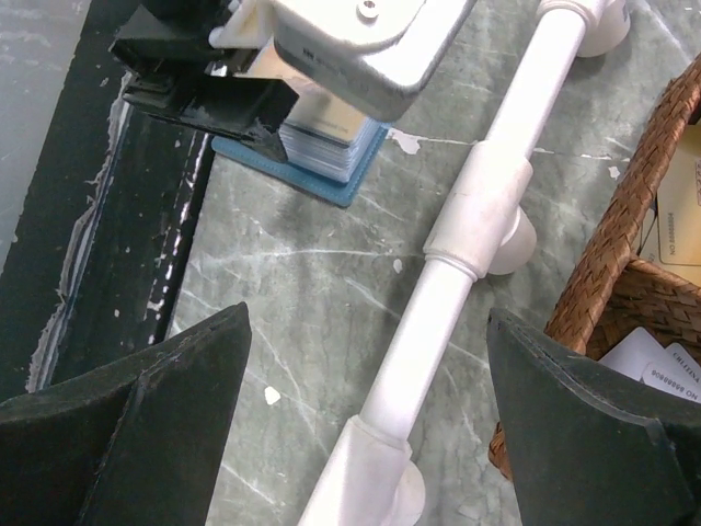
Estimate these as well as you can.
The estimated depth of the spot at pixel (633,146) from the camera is 28 cm.
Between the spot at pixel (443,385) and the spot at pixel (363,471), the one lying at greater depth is the spot at pixel (443,385).
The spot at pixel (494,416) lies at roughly 26 cm from the camera.
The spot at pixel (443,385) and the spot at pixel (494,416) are 3 cm apart.
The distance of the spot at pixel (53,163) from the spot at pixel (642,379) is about 40 cm.
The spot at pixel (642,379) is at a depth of 24 cm.
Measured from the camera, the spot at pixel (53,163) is 34 cm away.
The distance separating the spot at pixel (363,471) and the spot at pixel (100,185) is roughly 25 cm.
